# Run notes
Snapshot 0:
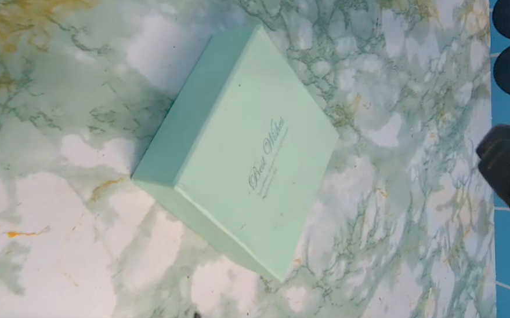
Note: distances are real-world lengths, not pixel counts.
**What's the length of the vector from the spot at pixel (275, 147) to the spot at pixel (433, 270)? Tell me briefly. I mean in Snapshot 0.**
Straight line: 0.350 m.

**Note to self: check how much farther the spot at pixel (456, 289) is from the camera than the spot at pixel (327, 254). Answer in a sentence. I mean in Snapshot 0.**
It's 0.224 m farther away.

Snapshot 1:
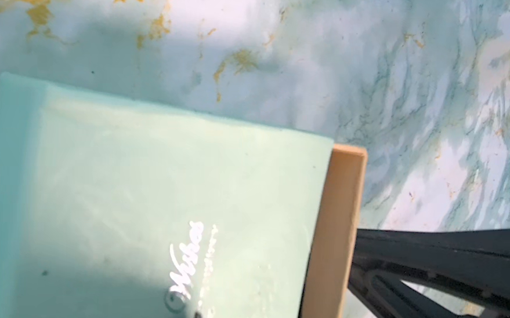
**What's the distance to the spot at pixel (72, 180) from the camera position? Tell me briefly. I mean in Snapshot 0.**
0.163 m or so.

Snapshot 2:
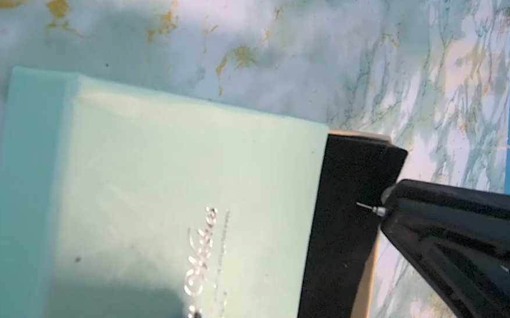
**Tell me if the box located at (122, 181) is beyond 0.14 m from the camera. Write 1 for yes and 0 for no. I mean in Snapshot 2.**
0

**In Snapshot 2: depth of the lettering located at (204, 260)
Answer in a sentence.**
I'd estimate 0.102 m.

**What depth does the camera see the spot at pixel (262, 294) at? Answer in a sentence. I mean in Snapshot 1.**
I'd estimate 0.121 m.

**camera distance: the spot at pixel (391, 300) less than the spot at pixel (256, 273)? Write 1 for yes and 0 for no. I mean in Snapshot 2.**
0

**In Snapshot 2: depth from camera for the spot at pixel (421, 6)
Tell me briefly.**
0.289 m.

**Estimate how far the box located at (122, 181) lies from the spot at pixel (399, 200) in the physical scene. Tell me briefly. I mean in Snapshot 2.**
About 0.110 m apart.

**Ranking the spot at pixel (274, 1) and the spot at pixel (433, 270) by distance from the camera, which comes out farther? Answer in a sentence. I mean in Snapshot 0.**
The spot at pixel (433, 270) is more distant.

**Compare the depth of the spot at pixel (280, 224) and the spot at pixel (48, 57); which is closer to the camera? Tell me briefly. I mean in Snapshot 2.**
Closer: the spot at pixel (48, 57)

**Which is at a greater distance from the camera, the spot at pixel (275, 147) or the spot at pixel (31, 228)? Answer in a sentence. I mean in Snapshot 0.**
The spot at pixel (275, 147) is farther.

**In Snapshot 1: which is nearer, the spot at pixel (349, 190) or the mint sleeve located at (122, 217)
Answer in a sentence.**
I'd say the mint sleeve located at (122, 217).

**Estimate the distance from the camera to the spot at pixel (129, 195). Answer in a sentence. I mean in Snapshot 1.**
The camera is 0.081 m from the spot at pixel (129, 195).

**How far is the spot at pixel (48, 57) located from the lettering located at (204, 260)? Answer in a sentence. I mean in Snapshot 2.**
My estimate is 0.064 m.

